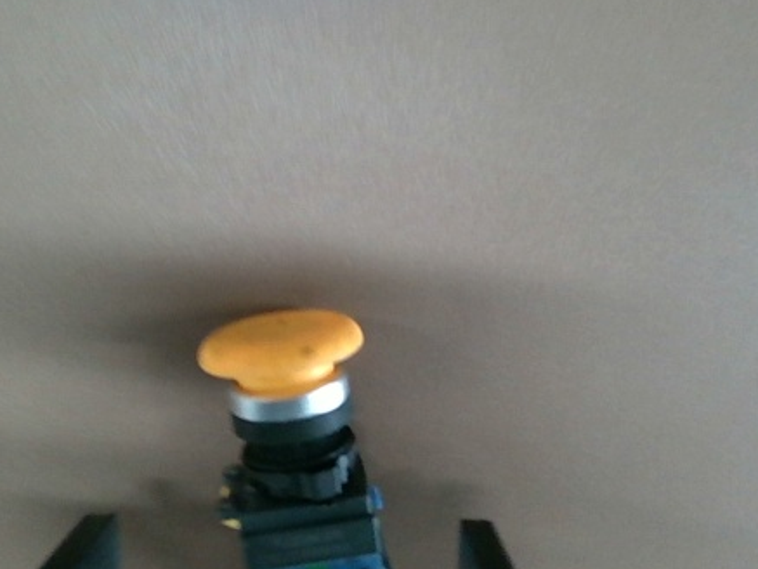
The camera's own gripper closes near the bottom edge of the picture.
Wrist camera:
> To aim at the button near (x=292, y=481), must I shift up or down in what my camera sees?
Should be up.
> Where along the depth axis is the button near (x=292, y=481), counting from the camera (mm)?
The camera is 157 millimeters from the button near (x=292, y=481).
